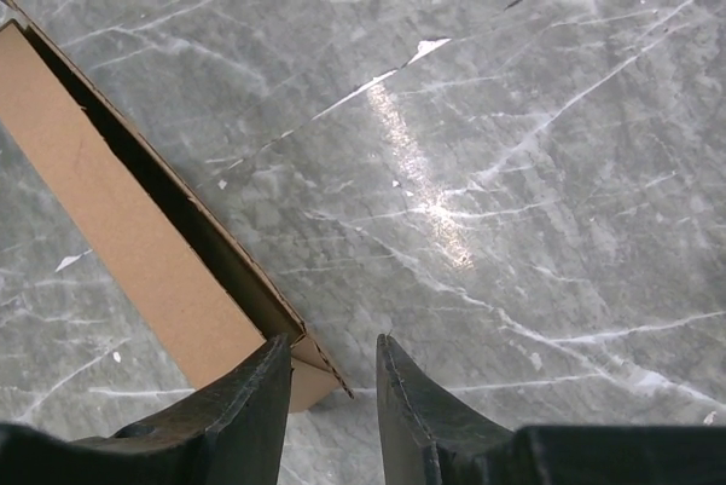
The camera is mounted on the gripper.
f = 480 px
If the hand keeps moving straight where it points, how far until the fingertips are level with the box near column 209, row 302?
0.024 m forward.
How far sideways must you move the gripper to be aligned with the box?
Approximately 0.045 m to the left.
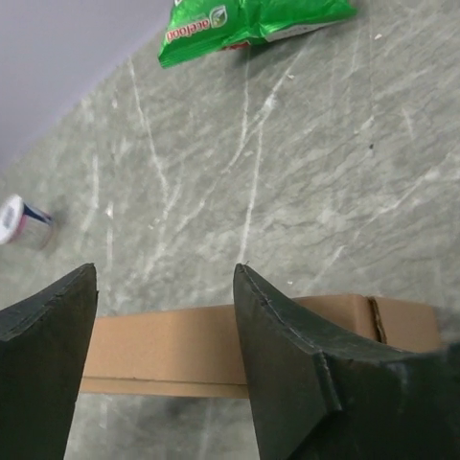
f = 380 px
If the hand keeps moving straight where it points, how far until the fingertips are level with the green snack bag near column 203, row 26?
0.291 m forward.
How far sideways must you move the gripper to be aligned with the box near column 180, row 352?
Approximately 0.007 m to the right.
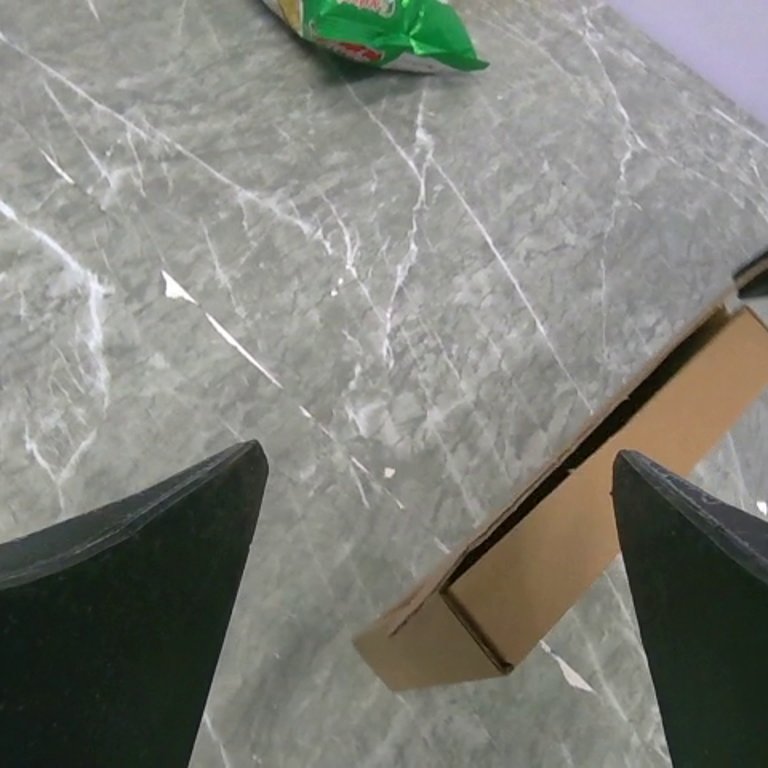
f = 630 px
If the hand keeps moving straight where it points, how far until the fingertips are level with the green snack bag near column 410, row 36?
0.421 m forward.
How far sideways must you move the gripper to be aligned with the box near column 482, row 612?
Approximately 0.013 m to the right.
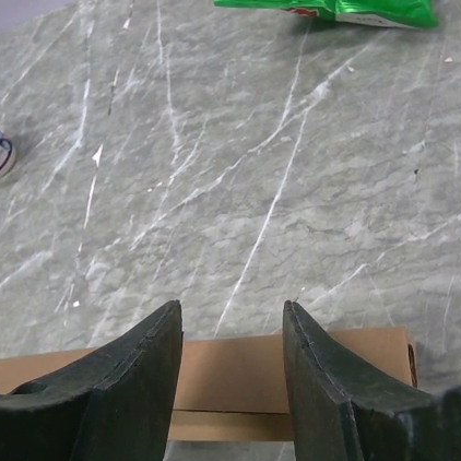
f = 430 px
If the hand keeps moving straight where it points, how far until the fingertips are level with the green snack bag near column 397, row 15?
0.284 m forward.
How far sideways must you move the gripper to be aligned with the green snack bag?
Approximately 0.122 m to the right.
